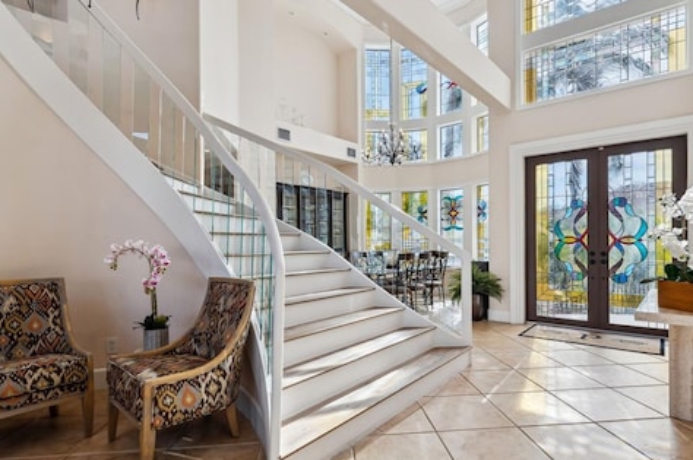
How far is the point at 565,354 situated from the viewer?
434cm

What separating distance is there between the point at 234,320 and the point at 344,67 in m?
8.94

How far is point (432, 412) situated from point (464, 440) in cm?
43

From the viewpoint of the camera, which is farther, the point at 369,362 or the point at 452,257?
the point at 452,257

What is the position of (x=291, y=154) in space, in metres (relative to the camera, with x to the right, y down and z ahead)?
(-0.57, -0.79, 4.45)

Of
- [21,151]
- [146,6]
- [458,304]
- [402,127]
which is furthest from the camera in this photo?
[402,127]

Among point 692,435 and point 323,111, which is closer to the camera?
point 692,435

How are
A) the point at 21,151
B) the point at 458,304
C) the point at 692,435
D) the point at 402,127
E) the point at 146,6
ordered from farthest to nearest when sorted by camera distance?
1. the point at 402,127
2. the point at 458,304
3. the point at 146,6
4. the point at 21,151
5. the point at 692,435

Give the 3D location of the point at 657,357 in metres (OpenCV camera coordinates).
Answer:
(3.16, 1.30, 4.18)

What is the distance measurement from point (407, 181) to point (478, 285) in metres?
4.83

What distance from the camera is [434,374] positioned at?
11.3 feet

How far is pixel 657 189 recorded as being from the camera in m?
4.89

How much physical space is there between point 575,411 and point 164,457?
2.73 meters

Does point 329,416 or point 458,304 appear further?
point 458,304

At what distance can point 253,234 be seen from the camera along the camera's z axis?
2.95 meters

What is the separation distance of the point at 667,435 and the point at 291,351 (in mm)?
2457

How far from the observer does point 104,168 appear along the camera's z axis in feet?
11.2

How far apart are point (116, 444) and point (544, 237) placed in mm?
5309

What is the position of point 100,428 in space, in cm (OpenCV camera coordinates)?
(-161, 130, 277)

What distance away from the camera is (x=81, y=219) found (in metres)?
3.37

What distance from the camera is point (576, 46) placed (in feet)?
18.0

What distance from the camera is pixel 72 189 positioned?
3.34 m

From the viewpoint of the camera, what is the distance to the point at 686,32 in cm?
472
